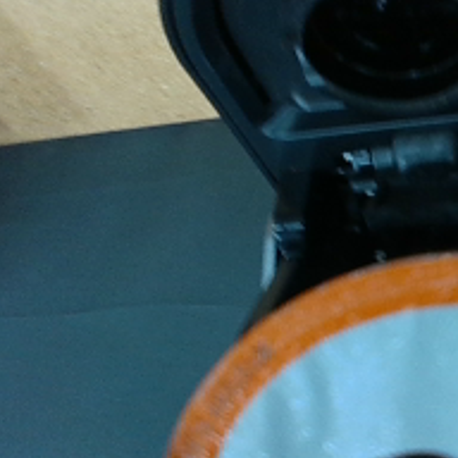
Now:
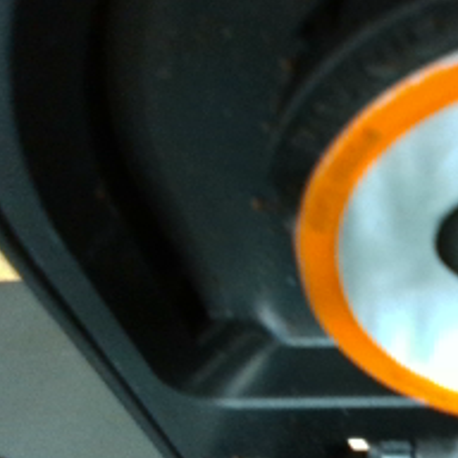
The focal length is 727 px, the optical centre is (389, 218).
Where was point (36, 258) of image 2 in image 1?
[201, 73]
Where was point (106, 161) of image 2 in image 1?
[222, 32]
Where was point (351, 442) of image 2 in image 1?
[344, 155]
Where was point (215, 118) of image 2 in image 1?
[261, 11]
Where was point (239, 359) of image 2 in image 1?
[287, 117]
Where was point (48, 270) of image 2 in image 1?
[206, 78]
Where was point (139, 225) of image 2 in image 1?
[237, 58]
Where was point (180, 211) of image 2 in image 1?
[252, 50]
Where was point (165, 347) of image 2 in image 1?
[254, 112]
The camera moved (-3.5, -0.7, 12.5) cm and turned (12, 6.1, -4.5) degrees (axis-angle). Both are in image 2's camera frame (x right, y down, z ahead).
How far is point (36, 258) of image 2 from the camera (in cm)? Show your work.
Match in image 1: (201, 73)
Lens distortion: too large to triangulate
Estimated depth ≈ 8.1 cm
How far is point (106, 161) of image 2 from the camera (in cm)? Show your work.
Match in image 1: (222, 32)
Lens distortion: small
Corrected for the turn = (222, 32) rotated by (-12, -6.1, 4.5) degrees = (154, 170)
Disparity in x = 154 - 106 = 48 px
Pixels from centre = 154 - 389 = -235 px
Depth = (focal length × move right - pixels from centre × move ahead) / disparity = (727 × (-3.5) - (-235) × 12.5) / 48 = (-2544.5 - (-2937.5)) / 48 = 393 / 48 = 8.2 cm
